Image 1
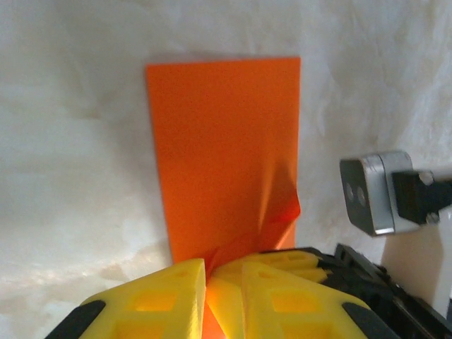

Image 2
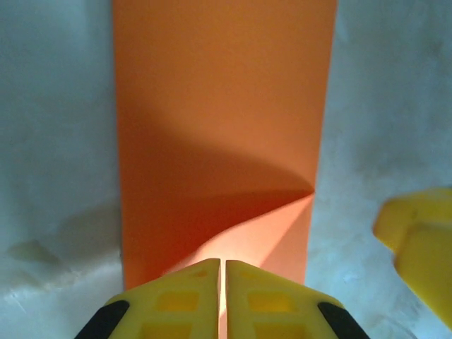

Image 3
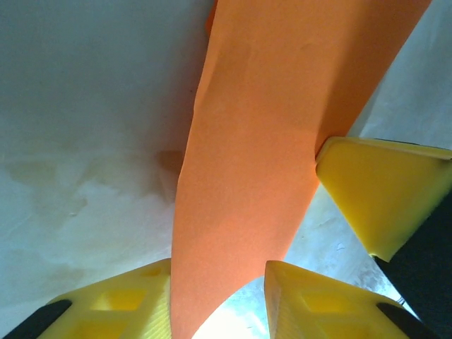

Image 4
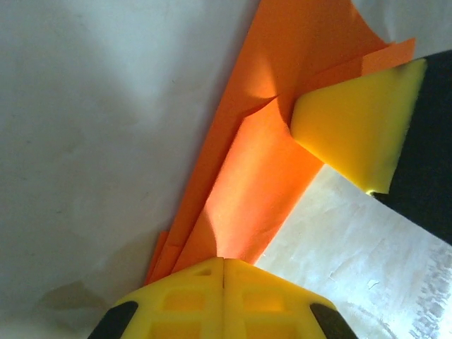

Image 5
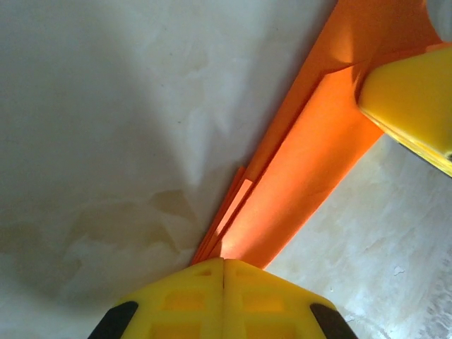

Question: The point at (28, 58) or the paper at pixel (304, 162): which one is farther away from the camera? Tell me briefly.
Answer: The paper at pixel (304, 162), I'd say.

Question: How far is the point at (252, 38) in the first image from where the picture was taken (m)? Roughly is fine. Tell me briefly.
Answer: About 0.14 metres.

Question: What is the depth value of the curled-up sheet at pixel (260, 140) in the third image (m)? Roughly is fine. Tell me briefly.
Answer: 0.11 metres.

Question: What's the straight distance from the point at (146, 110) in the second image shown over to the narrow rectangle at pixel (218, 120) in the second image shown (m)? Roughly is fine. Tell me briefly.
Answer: I get 0.03 metres.

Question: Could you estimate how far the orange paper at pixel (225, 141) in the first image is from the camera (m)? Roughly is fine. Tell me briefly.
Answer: It's 0.14 metres away.

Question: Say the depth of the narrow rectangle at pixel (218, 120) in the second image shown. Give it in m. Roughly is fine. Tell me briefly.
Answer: Approximately 0.11 metres.

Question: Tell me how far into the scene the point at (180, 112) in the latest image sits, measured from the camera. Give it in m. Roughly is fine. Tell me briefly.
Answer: I'd estimate 0.07 metres.

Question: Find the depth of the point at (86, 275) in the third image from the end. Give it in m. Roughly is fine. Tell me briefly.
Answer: Depth: 0.09 metres.

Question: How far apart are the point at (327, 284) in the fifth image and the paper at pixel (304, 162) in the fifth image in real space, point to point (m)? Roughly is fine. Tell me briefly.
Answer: Around 0.07 metres, point to point.

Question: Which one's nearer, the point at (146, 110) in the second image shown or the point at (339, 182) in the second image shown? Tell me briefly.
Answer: The closer one is the point at (146, 110) in the second image shown.

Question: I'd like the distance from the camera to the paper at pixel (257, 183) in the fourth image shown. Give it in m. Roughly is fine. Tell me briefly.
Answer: Approximately 0.09 metres.

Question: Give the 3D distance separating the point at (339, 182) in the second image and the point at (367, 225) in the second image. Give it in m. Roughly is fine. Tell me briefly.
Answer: Straight line: 0.05 metres.

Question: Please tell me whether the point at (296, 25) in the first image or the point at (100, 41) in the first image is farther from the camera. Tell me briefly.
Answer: The point at (296, 25) in the first image, by depth.

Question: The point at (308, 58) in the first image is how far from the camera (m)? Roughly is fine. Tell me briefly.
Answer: The depth is 0.17 metres.

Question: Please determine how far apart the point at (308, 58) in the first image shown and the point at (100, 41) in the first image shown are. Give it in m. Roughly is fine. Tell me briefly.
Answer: My estimate is 0.12 metres.

